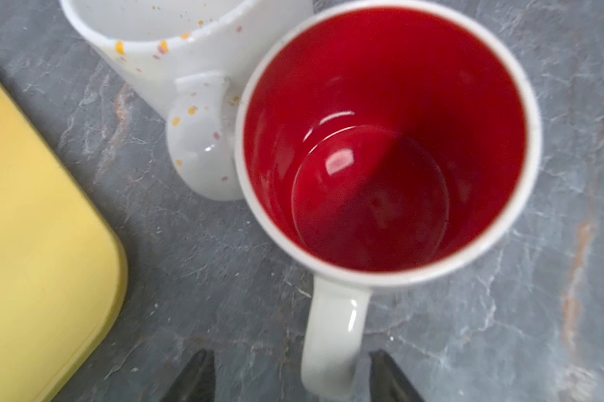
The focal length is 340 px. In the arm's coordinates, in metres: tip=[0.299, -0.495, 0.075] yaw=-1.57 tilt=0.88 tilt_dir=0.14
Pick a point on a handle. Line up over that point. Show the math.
Handle: at (340, 304)
Where the gripper would land: (290, 366)
Error right in the picture ≈ 0.016 m
Error up in the picture ≈ 0.015 m
Picture right, in the arm's axes = (cos(yaw), sin(yaw)) = (cos(-1.57), sin(-1.57)) = (0.001, -1.000)
Picture up, in the arm's axes = (-sin(yaw), cos(yaw)) = (1.000, 0.001)
Move = error right × picture right + error up × picture up = 0.016 × (0.001, -1.000) + 0.015 × (1.000, 0.001) = (0.015, -0.016) m
Goal = tip + move = (0.299, -0.495) + (0.015, -0.016) = (0.314, -0.511) m
Length of the move = √(0.015² + (-0.016)²) = 0.022 m
Lined up before the move (within 0.02 m)? 0.022 ≥ 0.02, so no
